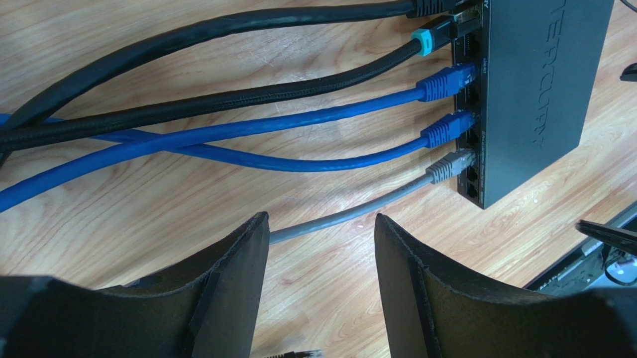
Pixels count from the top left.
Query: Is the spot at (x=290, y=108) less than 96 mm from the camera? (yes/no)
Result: No.
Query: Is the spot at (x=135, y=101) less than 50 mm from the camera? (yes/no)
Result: No.
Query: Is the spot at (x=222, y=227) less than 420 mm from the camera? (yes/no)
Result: Yes.
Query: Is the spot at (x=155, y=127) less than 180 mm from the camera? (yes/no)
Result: Yes.
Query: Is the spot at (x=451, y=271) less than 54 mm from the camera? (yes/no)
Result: No.
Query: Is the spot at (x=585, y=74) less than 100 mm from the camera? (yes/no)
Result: No.
